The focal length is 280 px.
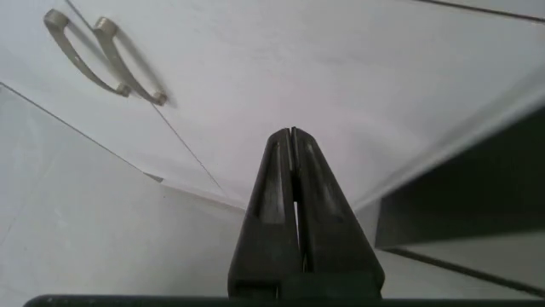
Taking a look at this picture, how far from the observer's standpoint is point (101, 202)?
101.0 cm

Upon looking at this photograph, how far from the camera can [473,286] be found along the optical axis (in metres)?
0.854

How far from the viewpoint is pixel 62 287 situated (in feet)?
2.971

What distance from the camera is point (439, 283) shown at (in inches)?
33.76

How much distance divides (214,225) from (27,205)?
714mm

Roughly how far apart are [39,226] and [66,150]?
29.9 cm

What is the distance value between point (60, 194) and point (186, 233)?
1.715 ft

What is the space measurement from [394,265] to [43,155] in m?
1.377

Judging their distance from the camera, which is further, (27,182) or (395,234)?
(27,182)

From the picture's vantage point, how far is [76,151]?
43.28 inches

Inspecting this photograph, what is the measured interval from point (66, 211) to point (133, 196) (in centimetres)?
24.6

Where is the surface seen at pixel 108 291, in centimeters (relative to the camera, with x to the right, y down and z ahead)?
(-52.2, 45.4, 88.6)

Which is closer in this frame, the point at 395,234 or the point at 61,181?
the point at 395,234

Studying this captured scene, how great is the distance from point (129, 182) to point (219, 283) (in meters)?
0.500

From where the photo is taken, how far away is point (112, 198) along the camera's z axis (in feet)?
3.328

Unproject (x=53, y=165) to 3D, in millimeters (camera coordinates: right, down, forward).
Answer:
(-856, 55, 1082)

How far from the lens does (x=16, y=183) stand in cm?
106.2

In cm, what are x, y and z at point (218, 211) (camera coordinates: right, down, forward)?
(-18.1, 20.9, 96.9)

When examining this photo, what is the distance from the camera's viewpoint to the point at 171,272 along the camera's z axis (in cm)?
90.9

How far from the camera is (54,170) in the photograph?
3.522ft
